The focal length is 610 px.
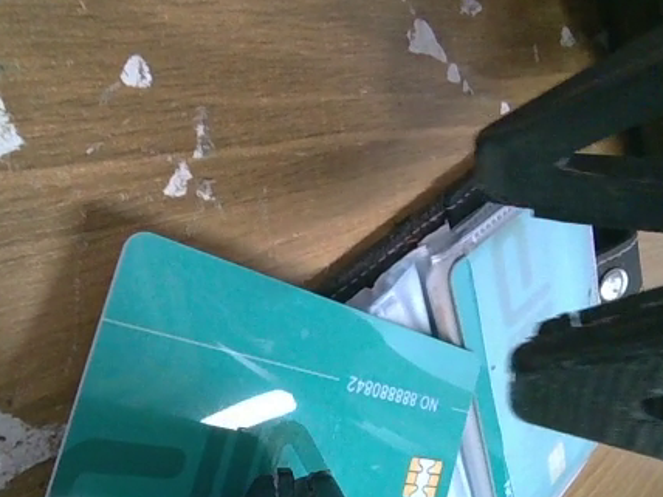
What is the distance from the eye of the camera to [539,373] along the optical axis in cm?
7.3

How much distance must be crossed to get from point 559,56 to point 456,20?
0.05 metres

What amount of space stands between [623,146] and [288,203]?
5.78 inches

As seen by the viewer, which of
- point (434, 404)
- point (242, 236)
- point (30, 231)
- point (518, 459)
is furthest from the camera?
point (518, 459)

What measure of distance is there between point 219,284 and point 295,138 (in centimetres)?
3.3

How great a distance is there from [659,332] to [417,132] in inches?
2.87

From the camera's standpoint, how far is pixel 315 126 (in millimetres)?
109

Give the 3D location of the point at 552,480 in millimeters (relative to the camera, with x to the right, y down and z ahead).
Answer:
(61, 64, 167)

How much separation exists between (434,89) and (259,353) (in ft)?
0.24

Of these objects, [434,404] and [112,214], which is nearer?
[112,214]

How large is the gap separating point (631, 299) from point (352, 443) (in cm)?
5.4

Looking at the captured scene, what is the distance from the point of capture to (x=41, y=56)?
7.4cm

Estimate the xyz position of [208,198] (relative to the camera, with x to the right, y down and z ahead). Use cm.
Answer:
(-1.9, -0.8, 9.3)

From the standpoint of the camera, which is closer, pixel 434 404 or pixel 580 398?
pixel 580 398

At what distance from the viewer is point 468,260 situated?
0.13 metres

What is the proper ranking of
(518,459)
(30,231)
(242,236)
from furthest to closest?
1. (518,459)
2. (242,236)
3. (30,231)

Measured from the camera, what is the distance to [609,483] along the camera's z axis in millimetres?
241

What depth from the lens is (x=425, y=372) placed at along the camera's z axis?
0.12 metres

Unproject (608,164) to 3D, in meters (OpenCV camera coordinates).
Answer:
(0.050, -0.015, 0.115)

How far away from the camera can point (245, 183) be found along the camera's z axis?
0.10 meters

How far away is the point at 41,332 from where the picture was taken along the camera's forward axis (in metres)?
0.08

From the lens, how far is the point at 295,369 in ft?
0.32
